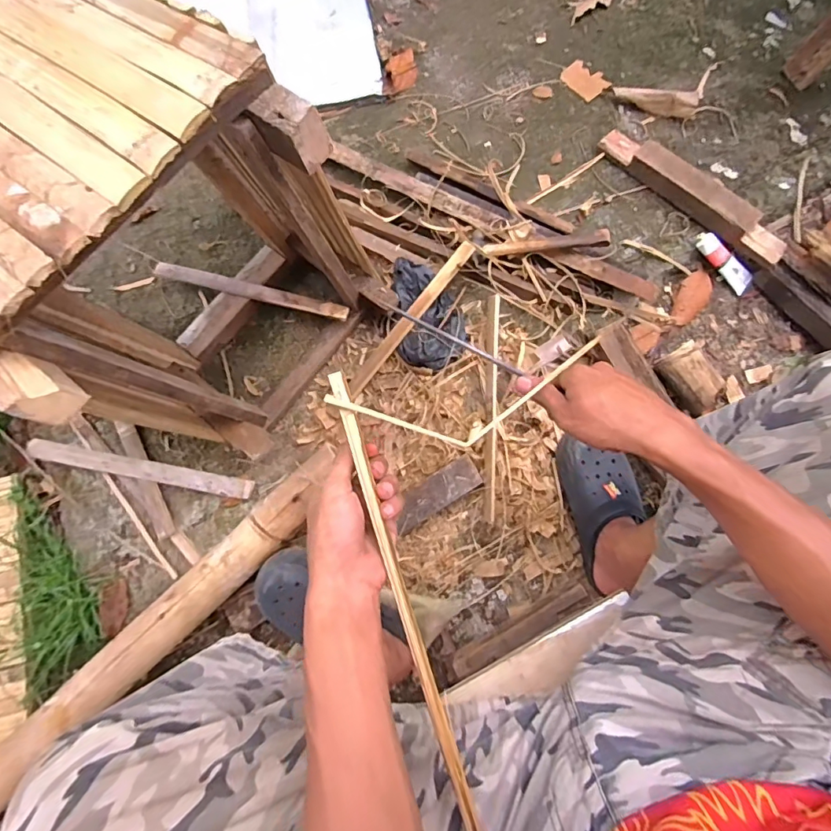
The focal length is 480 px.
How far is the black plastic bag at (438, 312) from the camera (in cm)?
85.0
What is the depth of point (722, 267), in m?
0.897
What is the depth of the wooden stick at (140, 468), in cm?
81.6
